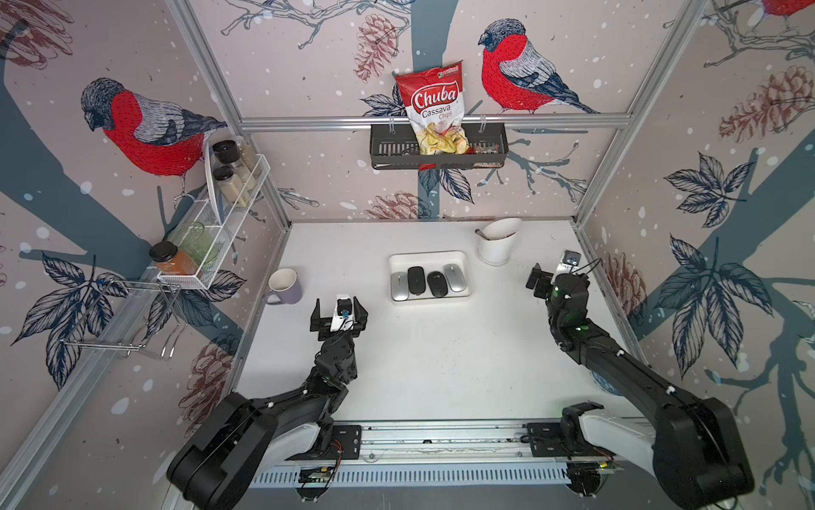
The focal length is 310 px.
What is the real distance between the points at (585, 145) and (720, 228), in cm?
48.3
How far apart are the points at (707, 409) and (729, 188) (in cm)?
51.6
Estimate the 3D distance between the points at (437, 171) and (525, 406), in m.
0.791
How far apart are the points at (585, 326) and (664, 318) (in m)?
0.400
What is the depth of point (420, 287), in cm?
100.7
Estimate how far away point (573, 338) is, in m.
0.612
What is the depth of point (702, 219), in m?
0.731
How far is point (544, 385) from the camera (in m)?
0.827
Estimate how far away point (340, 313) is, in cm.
68.9
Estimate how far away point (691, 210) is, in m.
0.764
